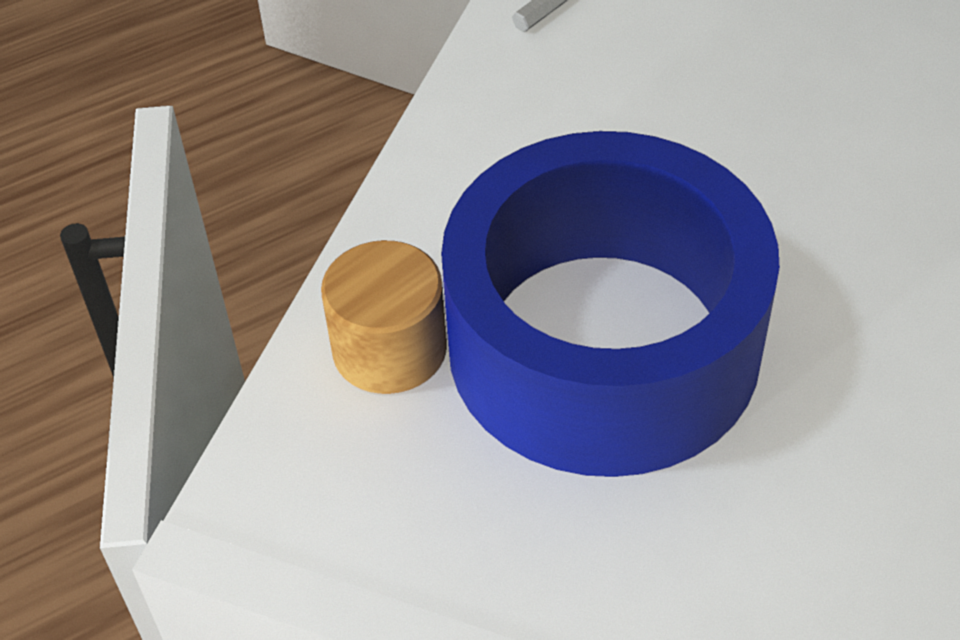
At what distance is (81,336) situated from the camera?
0.750 meters

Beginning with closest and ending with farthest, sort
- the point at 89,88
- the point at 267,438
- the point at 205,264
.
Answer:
the point at 267,438 → the point at 205,264 → the point at 89,88

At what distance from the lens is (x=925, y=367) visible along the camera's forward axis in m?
0.478

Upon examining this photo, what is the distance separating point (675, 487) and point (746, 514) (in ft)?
0.075

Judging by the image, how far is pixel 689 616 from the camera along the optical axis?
1.397 ft

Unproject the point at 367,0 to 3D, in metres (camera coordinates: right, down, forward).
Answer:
(-0.062, -0.175, 0.811)

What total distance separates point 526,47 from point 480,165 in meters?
0.066

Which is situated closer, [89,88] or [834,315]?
[834,315]

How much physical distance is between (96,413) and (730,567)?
1.270 ft

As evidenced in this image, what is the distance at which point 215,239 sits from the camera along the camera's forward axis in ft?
2.588

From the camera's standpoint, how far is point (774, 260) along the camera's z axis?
445 millimetres

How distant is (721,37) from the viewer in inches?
22.85

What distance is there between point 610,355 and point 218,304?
0.265 meters

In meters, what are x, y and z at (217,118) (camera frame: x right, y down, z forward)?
(-0.150, -0.115, 0.846)

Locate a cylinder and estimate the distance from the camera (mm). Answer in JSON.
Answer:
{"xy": [385, 316], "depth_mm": 454}

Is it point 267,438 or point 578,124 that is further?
point 578,124

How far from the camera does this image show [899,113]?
551 mm

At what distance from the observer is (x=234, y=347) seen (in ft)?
2.234
